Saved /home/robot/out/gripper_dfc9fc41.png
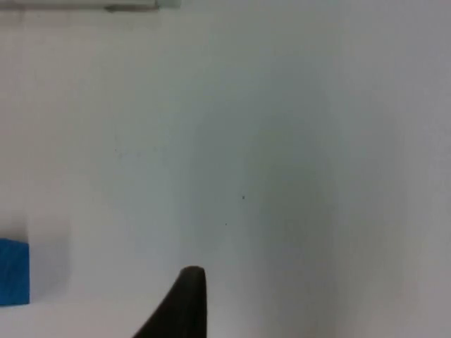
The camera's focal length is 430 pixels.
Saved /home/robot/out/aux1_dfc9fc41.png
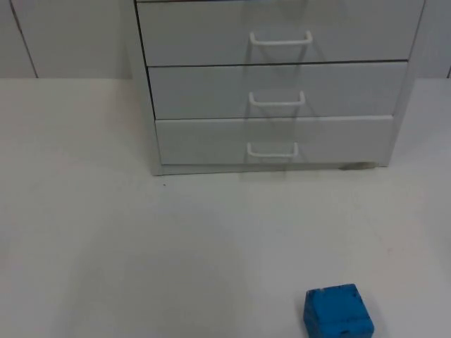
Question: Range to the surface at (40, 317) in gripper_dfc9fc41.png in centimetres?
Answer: 34.8 cm

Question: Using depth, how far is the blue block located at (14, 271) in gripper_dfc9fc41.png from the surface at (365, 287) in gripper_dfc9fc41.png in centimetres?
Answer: 27.4 cm

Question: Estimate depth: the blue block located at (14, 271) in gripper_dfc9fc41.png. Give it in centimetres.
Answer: 33.1 cm

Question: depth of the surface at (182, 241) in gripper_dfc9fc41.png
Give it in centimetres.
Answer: 35.9 cm

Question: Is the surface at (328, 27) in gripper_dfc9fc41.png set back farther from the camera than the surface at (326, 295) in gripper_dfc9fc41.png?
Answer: yes

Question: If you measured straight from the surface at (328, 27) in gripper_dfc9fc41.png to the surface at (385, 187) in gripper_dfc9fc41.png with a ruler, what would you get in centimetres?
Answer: 16.1 cm

